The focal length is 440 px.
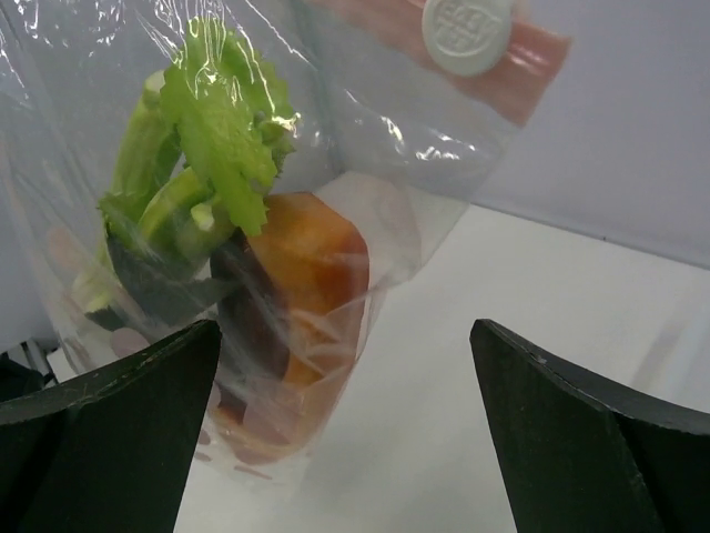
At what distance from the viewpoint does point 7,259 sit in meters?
0.682

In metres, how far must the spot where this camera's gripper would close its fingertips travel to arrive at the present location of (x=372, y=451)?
0.361

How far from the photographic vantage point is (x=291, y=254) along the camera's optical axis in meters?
0.129

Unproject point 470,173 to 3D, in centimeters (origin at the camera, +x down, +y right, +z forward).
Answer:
(-17.7, 21.3, 79.7)

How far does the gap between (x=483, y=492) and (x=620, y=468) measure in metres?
0.394

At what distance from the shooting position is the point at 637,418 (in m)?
0.072

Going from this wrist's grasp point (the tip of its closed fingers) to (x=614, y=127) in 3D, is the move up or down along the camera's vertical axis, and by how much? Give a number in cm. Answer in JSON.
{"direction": "up", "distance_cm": 21.8}

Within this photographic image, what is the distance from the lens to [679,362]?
47.7 cm

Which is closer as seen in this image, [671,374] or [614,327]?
[671,374]

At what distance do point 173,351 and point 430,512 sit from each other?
1.242 ft

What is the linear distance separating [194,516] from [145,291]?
1.236 feet

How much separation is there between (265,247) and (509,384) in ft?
0.260

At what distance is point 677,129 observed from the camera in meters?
0.544

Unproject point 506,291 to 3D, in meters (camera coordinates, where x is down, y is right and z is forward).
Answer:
(0.030, 0.215, 0.616)

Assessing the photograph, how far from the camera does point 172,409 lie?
0.111 meters

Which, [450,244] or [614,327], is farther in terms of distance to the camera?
[450,244]

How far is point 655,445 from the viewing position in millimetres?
62

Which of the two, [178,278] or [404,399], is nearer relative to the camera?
[178,278]

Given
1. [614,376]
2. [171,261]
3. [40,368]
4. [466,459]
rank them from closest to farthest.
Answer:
1. [171,261]
2. [466,459]
3. [614,376]
4. [40,368]

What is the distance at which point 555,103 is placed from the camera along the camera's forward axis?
25.00 inches

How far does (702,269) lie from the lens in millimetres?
579

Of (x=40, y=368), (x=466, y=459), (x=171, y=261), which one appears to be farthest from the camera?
(x=40, y=368)

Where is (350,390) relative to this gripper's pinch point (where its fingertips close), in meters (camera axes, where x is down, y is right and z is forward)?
(0.127, -0.002, 0.384)

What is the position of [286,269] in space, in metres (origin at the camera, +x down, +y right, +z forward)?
(0.000, -0.021, 0.132)

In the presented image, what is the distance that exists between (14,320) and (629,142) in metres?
0.990

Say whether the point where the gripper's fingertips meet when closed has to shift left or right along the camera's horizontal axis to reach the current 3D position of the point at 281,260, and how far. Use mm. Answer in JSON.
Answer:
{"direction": "left", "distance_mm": 18}
